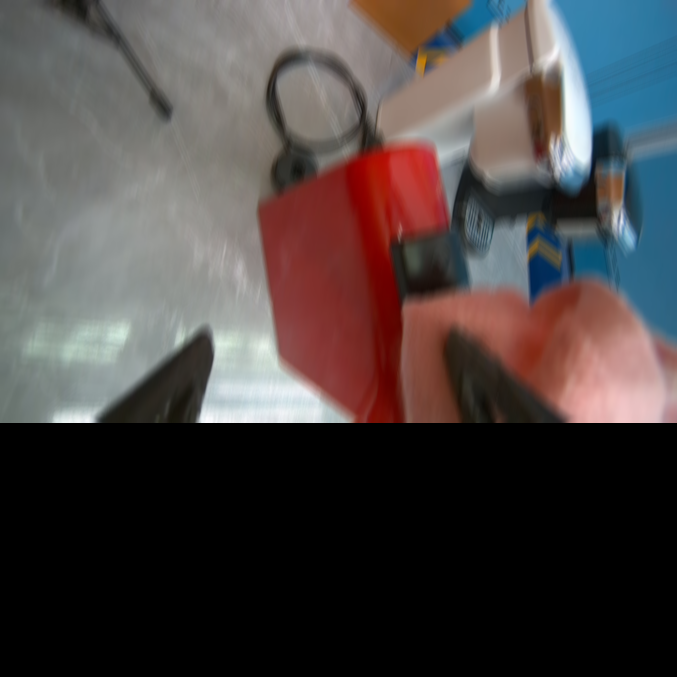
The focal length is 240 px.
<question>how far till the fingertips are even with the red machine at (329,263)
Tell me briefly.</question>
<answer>8.4cm forward.</answer>
